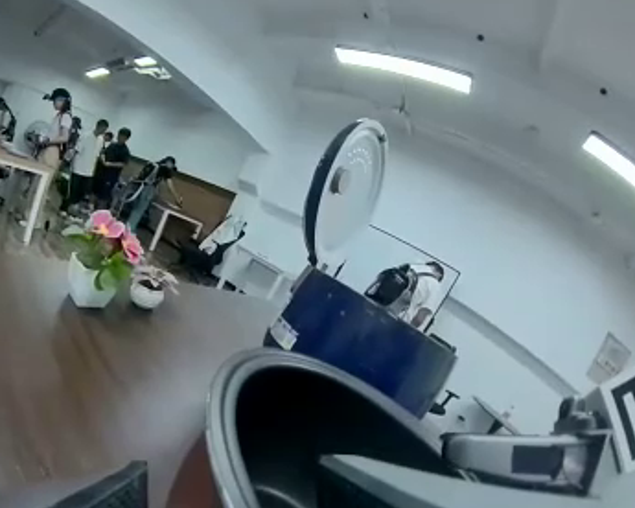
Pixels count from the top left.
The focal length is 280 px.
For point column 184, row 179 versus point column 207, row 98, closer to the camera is point column 207, row 98.
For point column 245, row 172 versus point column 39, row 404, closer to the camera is point column 39, row 404.
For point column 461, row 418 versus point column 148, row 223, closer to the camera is point column 461, row 418.
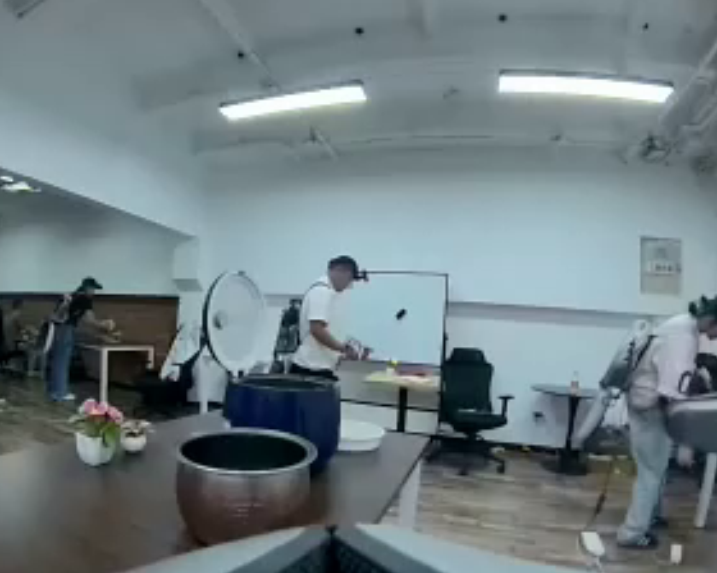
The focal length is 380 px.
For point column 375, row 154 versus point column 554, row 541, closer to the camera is point column 554, row 541.
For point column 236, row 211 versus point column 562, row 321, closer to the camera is point column 562, row 321.
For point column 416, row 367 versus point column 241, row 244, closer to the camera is point column 416, row 367.
